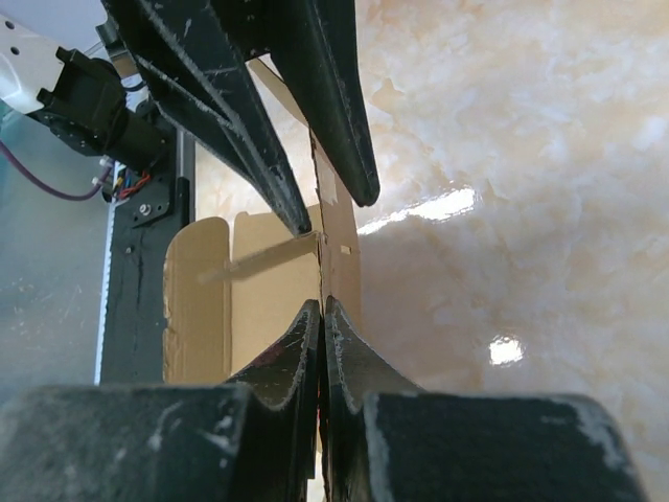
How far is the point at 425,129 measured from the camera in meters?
0.36

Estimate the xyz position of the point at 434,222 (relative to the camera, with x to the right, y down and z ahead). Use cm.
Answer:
(8.1, -2.6, 33.1)

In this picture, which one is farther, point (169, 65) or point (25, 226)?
point (25, 226)

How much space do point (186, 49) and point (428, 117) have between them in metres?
0.29

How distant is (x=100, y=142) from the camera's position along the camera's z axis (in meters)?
0.44

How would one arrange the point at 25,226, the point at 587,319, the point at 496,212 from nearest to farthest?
the point at 587,319 < the point at 496,212 < the point at 25,226

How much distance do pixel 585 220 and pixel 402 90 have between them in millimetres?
200

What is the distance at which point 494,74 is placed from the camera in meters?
0.34

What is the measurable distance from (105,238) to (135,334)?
15.5 centimetres

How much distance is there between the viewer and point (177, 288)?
321mm

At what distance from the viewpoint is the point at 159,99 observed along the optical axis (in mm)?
147

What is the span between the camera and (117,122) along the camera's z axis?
1.487 ft

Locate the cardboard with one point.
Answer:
(262, 303)

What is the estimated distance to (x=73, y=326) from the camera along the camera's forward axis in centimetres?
50.0

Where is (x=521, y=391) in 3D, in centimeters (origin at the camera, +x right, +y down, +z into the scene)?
(12.3, 9.1, 26.8)

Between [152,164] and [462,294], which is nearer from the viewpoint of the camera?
[462,294]

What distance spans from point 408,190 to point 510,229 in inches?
3.56

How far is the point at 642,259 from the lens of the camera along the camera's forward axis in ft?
0.85
